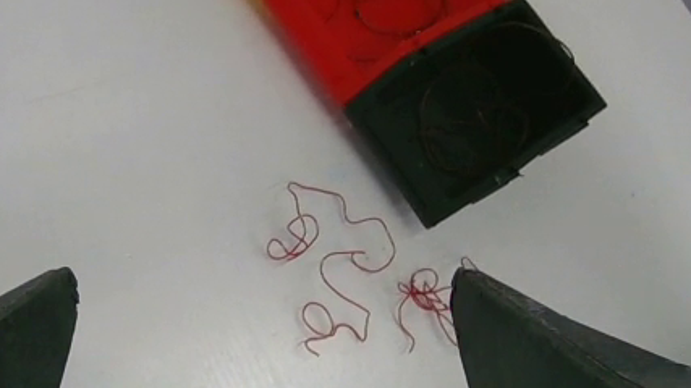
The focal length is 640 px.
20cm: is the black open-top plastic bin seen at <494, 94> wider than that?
No
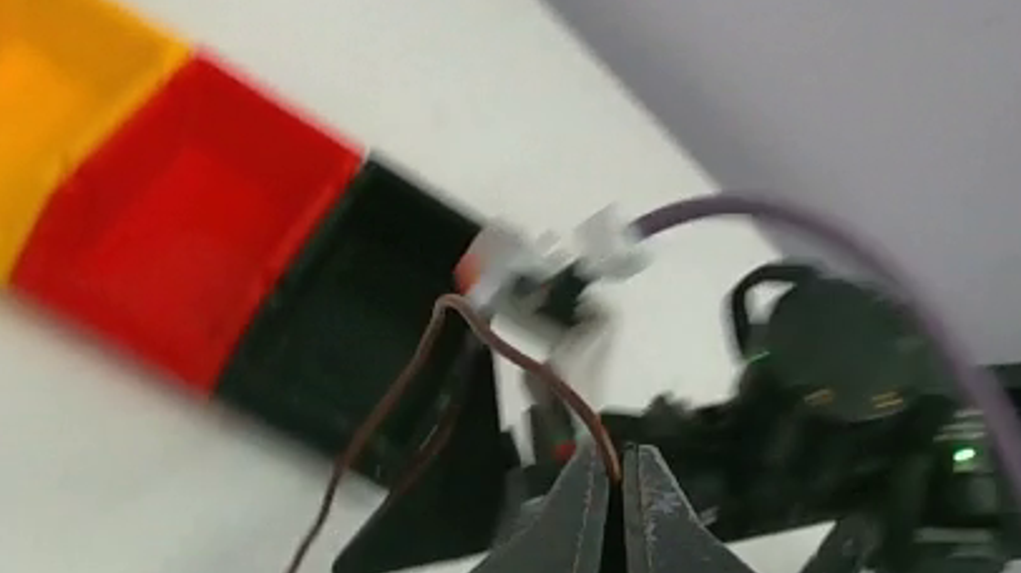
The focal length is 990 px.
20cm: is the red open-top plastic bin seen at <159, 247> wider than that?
No
